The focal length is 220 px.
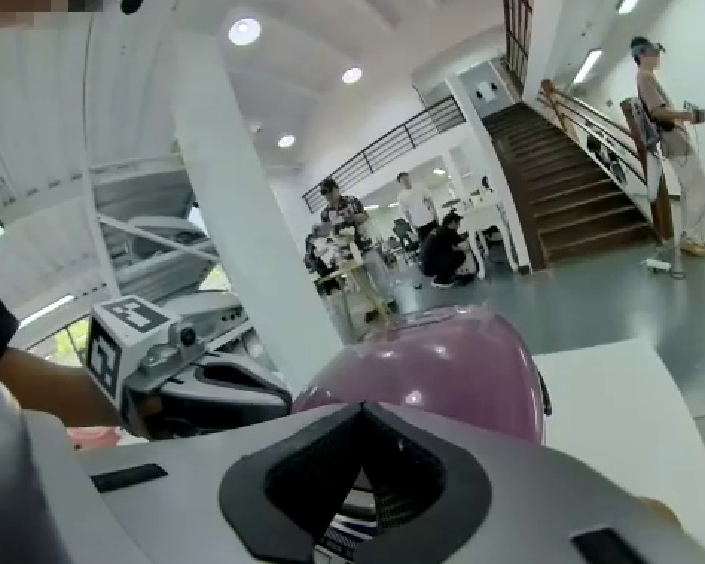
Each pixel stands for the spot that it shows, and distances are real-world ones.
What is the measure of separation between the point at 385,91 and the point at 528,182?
17.534 ft

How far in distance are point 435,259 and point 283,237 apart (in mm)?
2055

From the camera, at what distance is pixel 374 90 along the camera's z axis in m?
5.558

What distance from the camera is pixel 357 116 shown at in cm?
615.1

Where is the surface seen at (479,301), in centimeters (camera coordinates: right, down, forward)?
(116.4, 16.9, 187.4)

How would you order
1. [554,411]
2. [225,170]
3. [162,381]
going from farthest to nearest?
1. [225,170]
2. [554,411]
3. [162,381]

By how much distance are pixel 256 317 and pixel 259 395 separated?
0.813 m

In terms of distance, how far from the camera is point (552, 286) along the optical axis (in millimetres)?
1438

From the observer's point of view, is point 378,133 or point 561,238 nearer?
point 561,238

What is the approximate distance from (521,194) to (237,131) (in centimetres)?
217.3

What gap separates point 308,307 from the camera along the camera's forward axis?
3.122 ft

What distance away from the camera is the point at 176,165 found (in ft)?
2.970

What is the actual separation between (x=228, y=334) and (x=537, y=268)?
2510mm

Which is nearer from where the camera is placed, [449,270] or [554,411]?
[554,411]

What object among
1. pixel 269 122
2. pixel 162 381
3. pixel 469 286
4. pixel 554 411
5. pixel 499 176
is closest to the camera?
pixel 162 381

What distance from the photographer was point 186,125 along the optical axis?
766mm

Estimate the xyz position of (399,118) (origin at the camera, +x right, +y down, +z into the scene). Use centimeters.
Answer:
(128.5, -471.2, 560.6)

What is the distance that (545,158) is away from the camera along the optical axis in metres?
2.391

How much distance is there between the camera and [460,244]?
2.475m

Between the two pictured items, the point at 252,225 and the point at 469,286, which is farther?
the point at 469,286

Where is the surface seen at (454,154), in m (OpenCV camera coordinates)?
(2.630, -3.401, 5.168)

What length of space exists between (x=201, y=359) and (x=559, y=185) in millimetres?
3511

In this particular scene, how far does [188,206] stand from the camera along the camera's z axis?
1259mm
